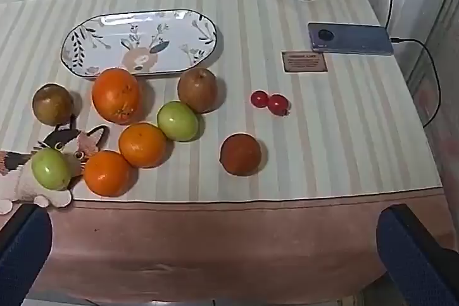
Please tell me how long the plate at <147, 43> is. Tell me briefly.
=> Somewhere around 280 millimetres.
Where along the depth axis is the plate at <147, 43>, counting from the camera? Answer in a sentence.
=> Its depth is about 691 millimetres.
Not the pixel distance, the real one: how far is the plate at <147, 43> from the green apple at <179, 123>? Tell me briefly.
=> Close to 210 millimetres.
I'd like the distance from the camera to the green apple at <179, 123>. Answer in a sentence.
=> It's about 543 millimetres away.
